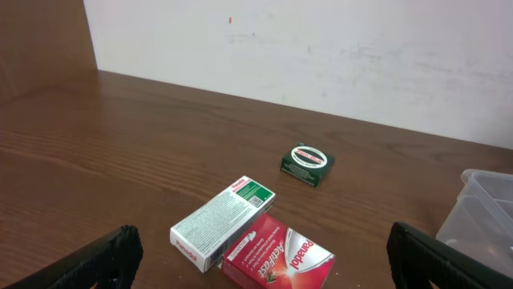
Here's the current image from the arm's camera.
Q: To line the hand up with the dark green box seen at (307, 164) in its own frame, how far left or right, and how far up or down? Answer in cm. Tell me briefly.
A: You'd move 7.2 centimetres to the right and 12.1 centimetres down.
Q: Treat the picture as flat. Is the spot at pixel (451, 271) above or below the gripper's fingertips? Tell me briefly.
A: The spot at pixel (451, 271) appears below the gripper's fingertips in the picture.
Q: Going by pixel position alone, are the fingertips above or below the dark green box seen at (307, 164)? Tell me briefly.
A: In the frame, the fingertips are below the dark green box seen at (307, 164).
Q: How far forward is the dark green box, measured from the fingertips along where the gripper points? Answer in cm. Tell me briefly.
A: 26.1 centimetres more.
